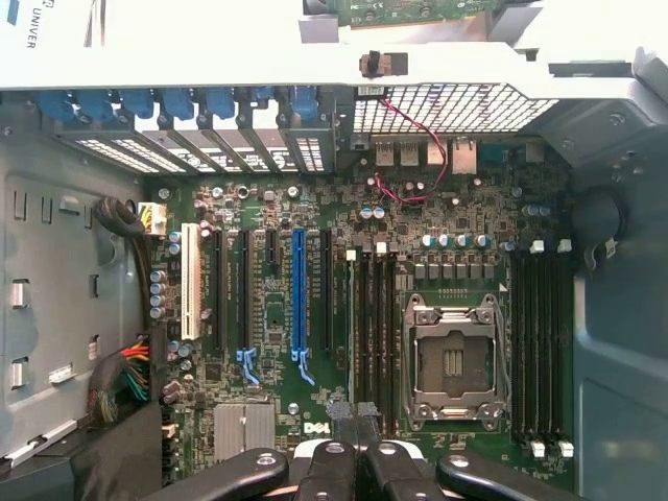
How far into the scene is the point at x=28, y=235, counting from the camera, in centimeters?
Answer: 20.4 cm
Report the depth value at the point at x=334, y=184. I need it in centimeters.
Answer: 31.6 cm
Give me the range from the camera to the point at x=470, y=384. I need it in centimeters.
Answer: 30.9 cm
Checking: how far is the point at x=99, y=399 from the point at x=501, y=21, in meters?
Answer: 0.379 m
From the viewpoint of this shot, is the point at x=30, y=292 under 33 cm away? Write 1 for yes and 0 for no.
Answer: 1
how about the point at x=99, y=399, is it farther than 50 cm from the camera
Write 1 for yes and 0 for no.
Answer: 0
